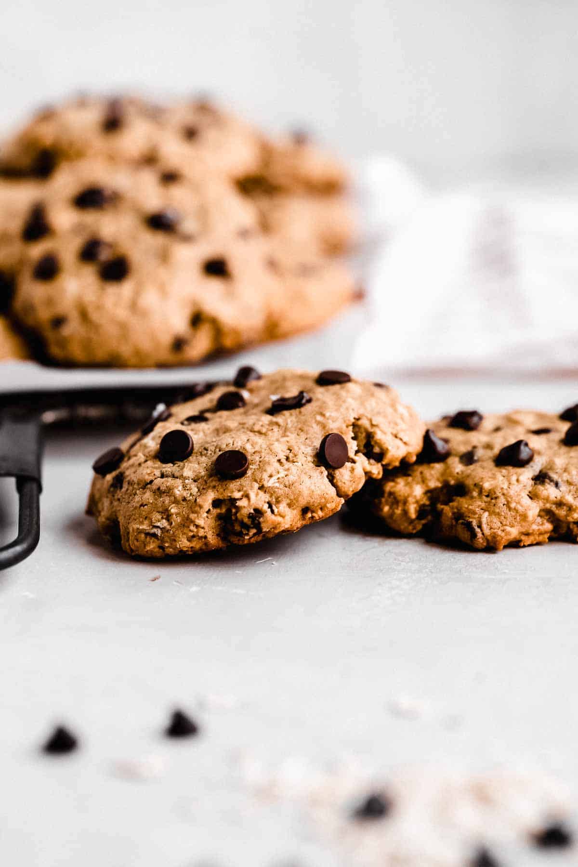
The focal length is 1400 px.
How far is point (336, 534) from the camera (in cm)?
31.4
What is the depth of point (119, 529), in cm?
30.9
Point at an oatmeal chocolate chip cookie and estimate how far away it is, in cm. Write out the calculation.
Location: (249, 461)
Edge pixels: (90, 511), (413, 412)
Size in the image = sqrt((413 - 90)**2 + (511 - 412)**2) = 338 px
True size ~ 7.3 cm
Depth = focal length * true size / size in the image = 1400 * 7.3 / 338 = 30.2 cm
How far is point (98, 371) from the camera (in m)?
0.370
